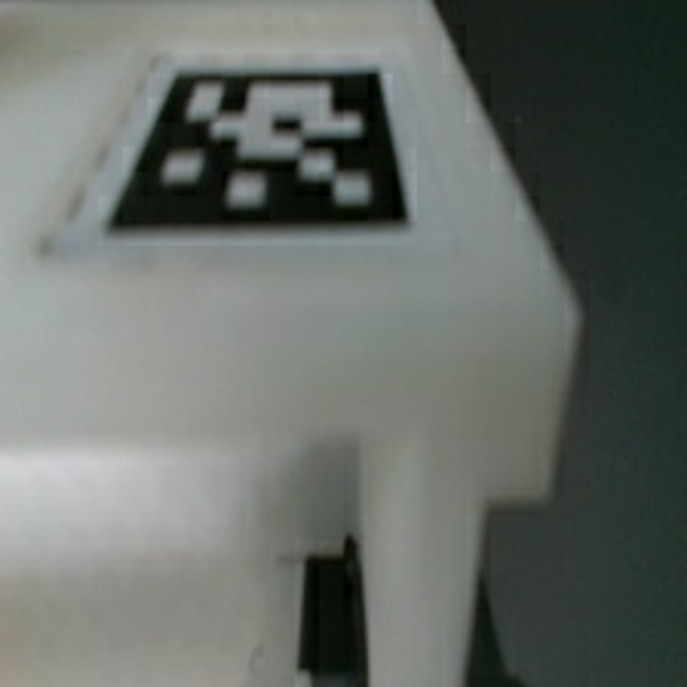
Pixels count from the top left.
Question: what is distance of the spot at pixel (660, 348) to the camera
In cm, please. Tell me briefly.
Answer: In camera coordinates, the spot at pixel (660, 348) has a depth of 15.3 centimeters.

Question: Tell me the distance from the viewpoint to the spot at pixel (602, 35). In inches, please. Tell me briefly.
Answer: The distance between the lens and the spot at pixel (602, 35) is 5.1 inches.

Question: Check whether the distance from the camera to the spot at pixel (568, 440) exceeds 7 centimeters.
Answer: yes

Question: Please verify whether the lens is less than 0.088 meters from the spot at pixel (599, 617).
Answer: no

